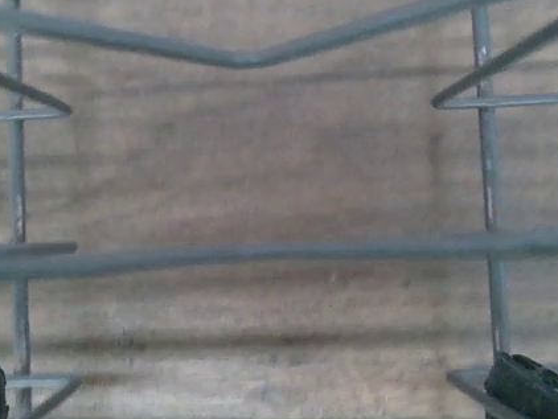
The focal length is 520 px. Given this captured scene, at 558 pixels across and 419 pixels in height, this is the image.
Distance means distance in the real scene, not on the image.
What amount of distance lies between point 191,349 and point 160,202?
0.04 meters

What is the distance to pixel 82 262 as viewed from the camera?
0.14 meters

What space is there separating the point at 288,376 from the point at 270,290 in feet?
0.08

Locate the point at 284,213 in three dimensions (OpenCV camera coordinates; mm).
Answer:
(1, 1, 138)

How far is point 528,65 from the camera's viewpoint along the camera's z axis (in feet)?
0.46

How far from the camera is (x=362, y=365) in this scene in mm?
139

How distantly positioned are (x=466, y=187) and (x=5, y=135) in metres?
0.12

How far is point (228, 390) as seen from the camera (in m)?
0.14

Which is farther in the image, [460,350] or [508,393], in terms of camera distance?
[460,350]

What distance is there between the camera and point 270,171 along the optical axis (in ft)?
0.45

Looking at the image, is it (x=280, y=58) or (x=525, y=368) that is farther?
(x=280, y=58)

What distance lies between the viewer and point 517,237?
0.459 ft

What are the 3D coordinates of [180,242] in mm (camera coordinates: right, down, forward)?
(-27, 9, 137)

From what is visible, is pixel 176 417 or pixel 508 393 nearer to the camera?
pixel 508 393

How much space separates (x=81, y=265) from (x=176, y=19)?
2.83 inches

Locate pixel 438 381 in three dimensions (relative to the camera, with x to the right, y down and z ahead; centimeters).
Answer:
(4.2, 4.5, 13.9)

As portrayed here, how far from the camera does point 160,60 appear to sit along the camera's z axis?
0.450ft

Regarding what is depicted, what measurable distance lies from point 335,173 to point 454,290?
4.4 cm

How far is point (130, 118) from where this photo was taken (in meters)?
0.14

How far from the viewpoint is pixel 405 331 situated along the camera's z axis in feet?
0.46
